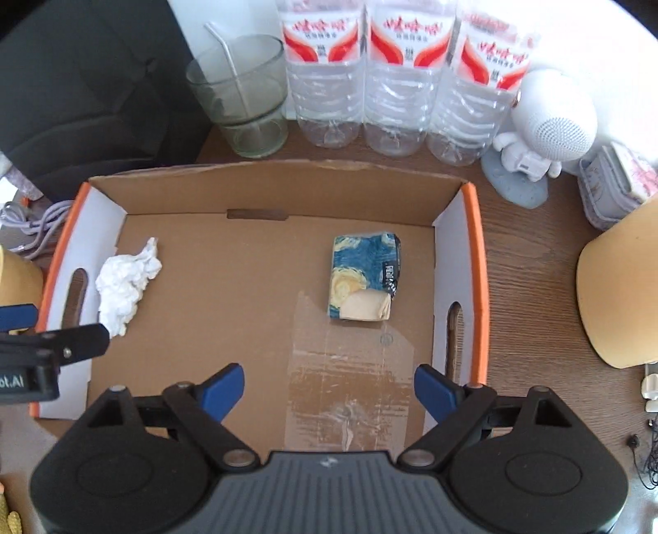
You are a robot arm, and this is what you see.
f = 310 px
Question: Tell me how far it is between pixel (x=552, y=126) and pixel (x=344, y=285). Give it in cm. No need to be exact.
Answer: About 21 cm, straight-line.

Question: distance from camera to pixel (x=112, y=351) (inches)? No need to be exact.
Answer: 9 in.

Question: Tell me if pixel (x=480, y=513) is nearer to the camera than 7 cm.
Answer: yes

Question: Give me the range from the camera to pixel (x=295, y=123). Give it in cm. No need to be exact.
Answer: Around 29 cm.

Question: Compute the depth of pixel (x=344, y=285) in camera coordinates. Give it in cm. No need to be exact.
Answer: About 22 cm.

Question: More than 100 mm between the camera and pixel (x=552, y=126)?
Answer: yes

